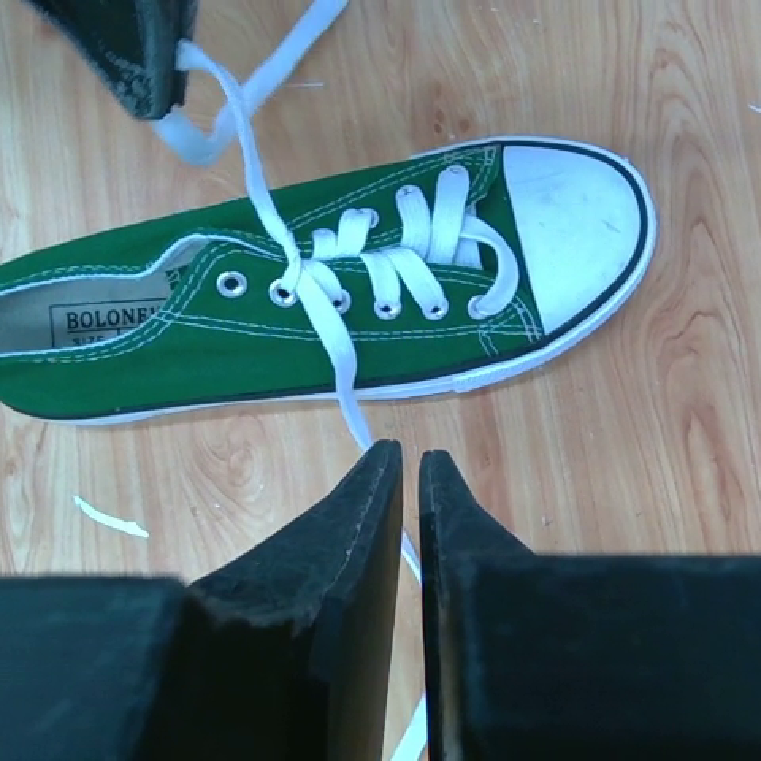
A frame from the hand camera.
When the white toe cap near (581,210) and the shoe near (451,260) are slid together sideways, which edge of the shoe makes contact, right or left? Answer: Right
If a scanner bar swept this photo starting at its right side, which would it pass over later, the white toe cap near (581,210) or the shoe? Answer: The shoe
